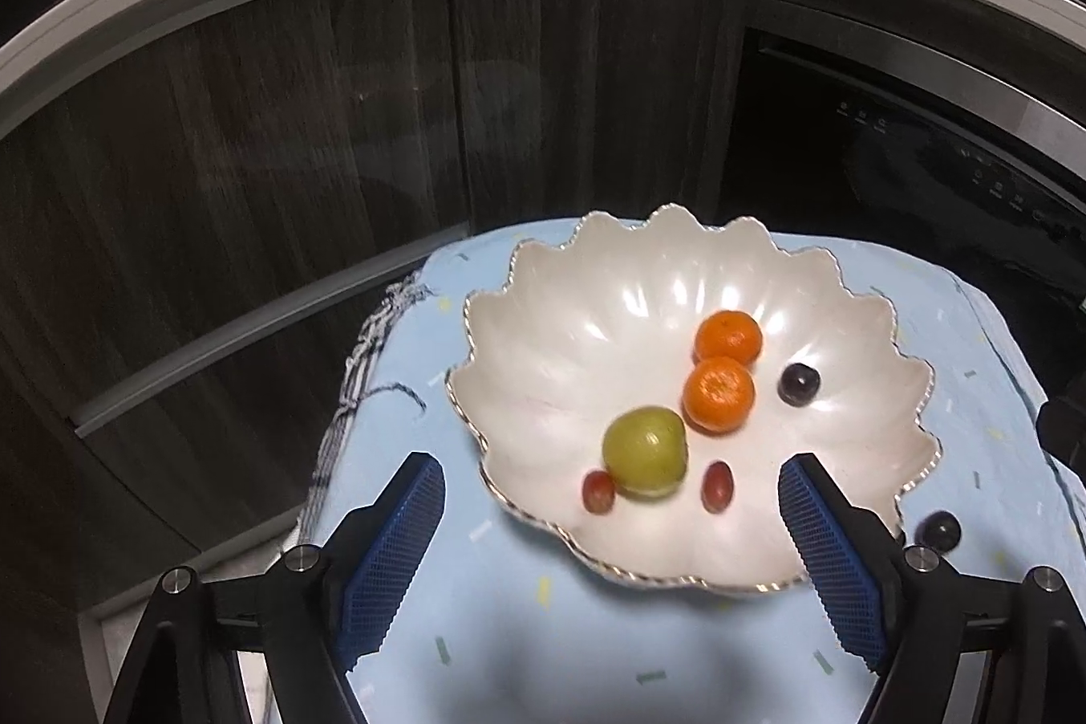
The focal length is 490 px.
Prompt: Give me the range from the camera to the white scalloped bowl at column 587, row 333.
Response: 34.4 cm or so.

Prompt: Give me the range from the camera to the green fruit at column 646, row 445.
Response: 23.9 cm or so.

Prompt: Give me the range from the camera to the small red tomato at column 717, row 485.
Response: 25.4 cm or so.

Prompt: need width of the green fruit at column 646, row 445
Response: It's about 4.3 cm across.

